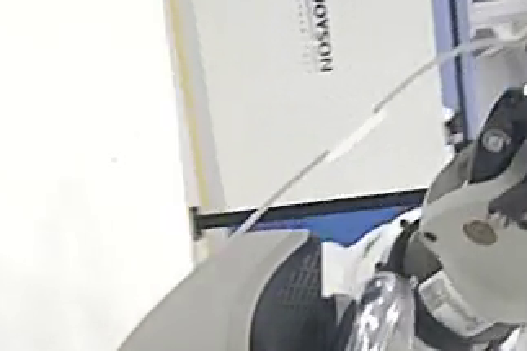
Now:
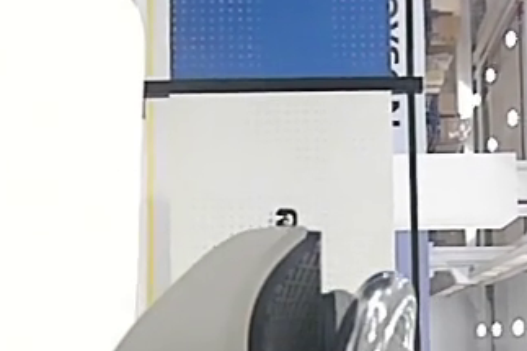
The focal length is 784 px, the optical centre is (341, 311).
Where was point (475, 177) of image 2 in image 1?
out of view
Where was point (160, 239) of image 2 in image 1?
[184, 20]
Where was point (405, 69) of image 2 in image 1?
out of view
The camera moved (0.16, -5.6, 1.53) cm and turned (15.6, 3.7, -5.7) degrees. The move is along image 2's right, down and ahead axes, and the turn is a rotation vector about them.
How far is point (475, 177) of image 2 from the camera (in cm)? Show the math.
In image 1: out of view, so can't triangulate
Estimated depth: about 585.3 cm
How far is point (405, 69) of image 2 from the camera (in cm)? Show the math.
In image 1: out of view, so can't triangulate
Estimated depth: about 309.6 cm
